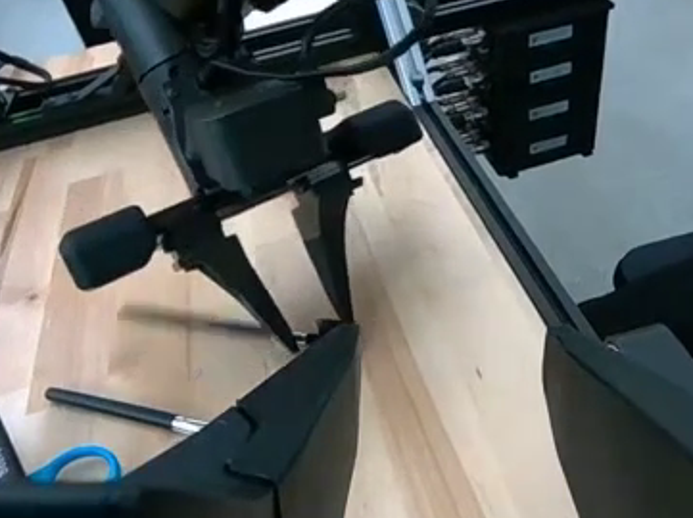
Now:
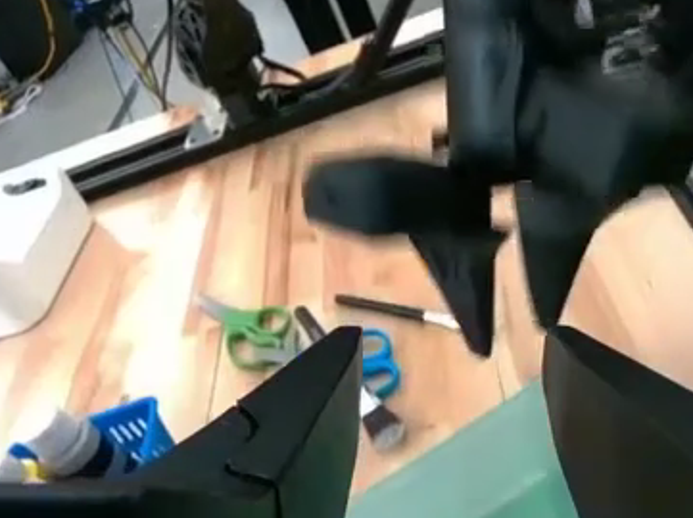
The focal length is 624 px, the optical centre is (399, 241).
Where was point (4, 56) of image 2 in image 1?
out of view
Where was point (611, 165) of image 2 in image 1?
moved
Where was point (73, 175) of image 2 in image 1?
out of view
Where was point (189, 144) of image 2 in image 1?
out of view
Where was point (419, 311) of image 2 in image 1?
[168, 416]
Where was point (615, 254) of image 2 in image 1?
[436, 330]
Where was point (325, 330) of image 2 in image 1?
[24, 446]
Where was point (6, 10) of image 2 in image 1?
out of view
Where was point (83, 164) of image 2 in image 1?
out of view
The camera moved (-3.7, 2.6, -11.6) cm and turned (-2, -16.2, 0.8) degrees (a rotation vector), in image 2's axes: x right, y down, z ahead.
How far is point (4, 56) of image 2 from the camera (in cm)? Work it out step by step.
Same point in image 1: out of view, so can't triangulate
Depth ≈ 407.5 cm
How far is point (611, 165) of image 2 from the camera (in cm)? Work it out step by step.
Same point in image 1: it moved, so can't triangulate
Depth ≈ 21.7 cm
